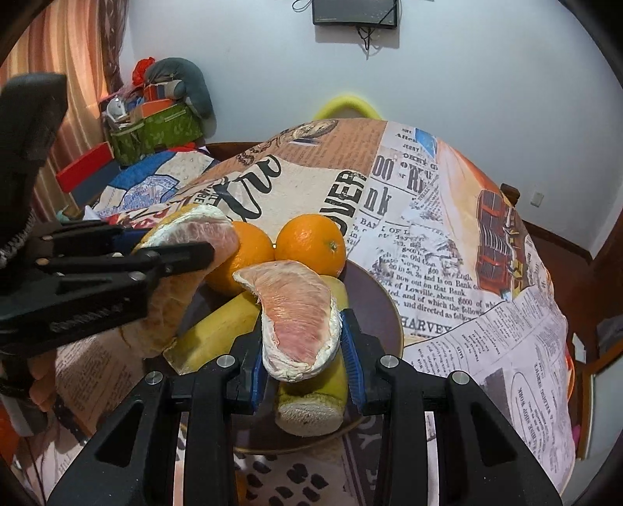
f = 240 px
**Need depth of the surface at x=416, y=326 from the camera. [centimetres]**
approximately 17.4 centimetres

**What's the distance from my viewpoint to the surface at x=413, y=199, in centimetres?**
approximately 31.5 centimetres

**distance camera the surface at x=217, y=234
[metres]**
approximately 0.164 metres

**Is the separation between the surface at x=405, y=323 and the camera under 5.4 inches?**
no

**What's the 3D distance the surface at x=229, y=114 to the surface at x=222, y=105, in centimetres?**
approximately 8.2 centimetres

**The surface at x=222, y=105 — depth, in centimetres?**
approximately 124.6 centimetres

